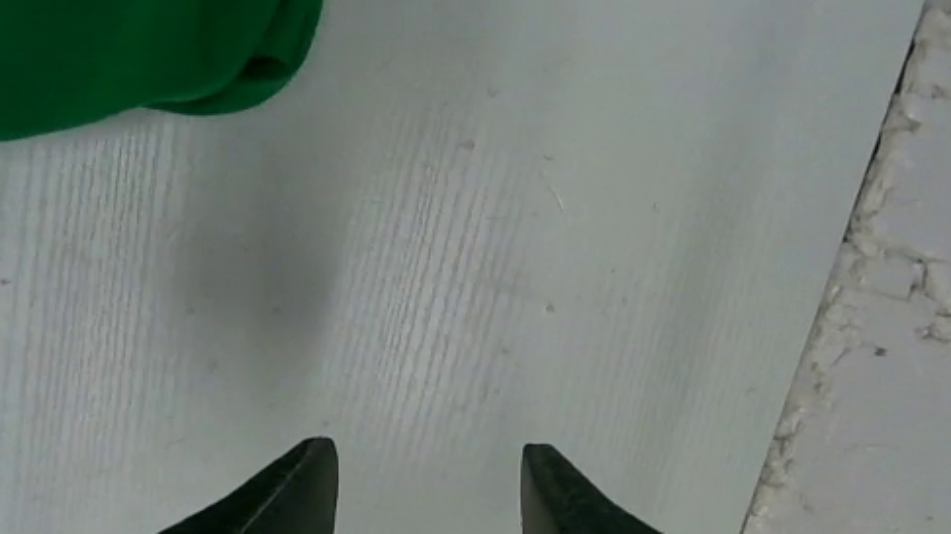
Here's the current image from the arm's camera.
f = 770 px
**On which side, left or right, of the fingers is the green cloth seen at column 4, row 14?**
Left.

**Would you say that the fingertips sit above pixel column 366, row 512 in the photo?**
Yes.

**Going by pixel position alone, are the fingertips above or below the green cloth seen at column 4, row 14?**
In the photo, the fingertips are below the green cloth seen at column 4, row 14.

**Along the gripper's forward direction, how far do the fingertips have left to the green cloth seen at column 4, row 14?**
Around 88mm forward.

